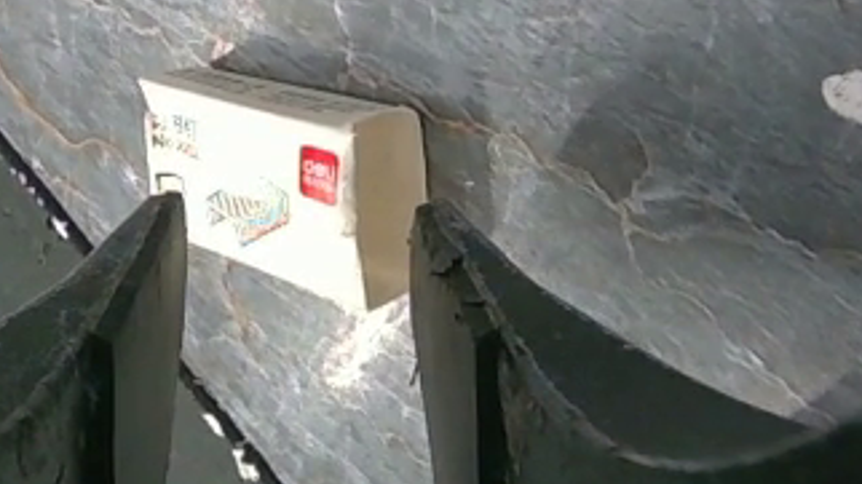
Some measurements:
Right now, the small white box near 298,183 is 2 centimetres from the gripper tips.
